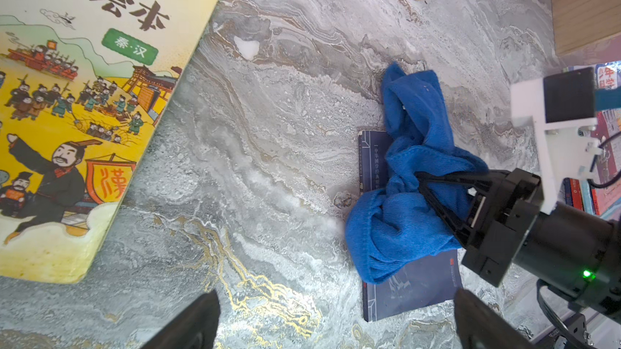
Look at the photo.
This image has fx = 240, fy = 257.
vertical offset of the book at (99, 20) from the tool axis in the tool frame? (Unit: millimeters) Answer in a sentence. Answer: Looking through the wrist camera, the vertical separation between the gripper's forward line and the book at (99, 20) is 96 millimetres up.
how far to the cloth at (395, 229) from the fingertips
(Unit: millimeters) Answer in a sentence. Answer: Right now, the cloth at (395, 229) is 140 millimetres from the gripper tips.
The book at (99, 20): left or right of the hand? Answer in a sentence. Answer: Relative to my fingers, the book at (99, 20) is on my left.
